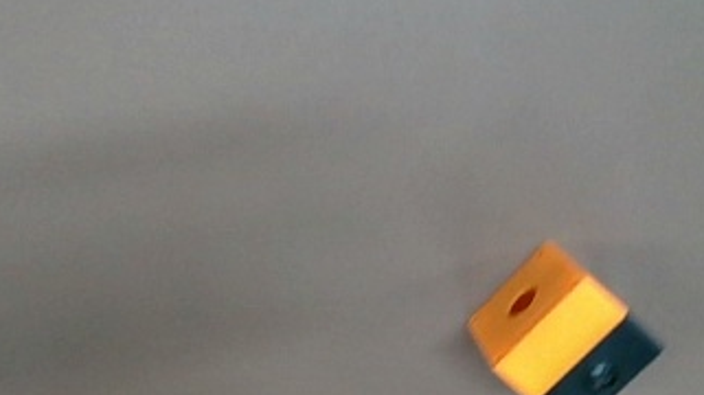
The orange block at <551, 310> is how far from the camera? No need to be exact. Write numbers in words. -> Forty-six centimetres
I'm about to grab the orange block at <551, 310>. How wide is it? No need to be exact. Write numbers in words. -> Seven centimetres
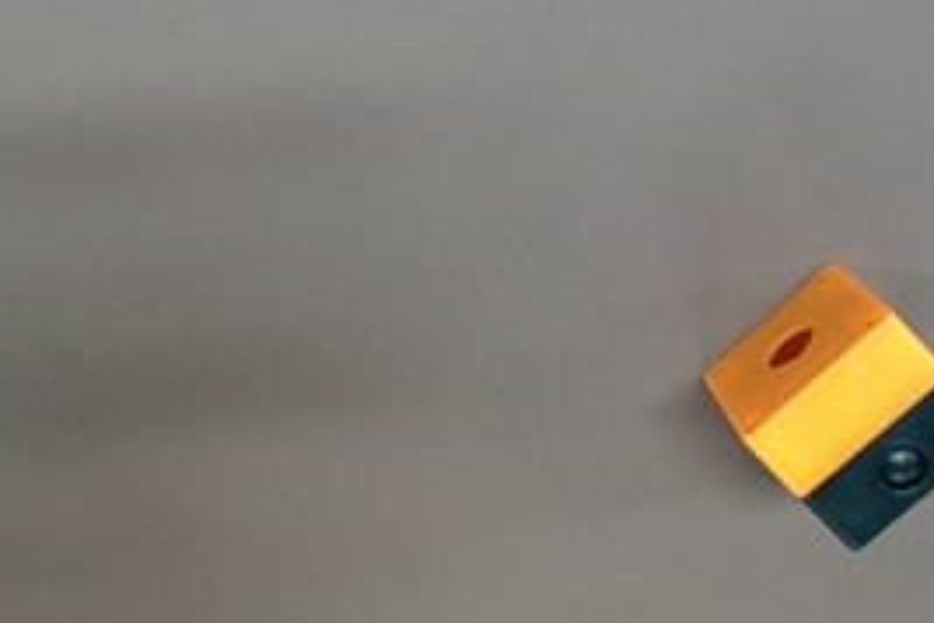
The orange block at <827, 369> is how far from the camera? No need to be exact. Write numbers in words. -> Forty-nine centimetres
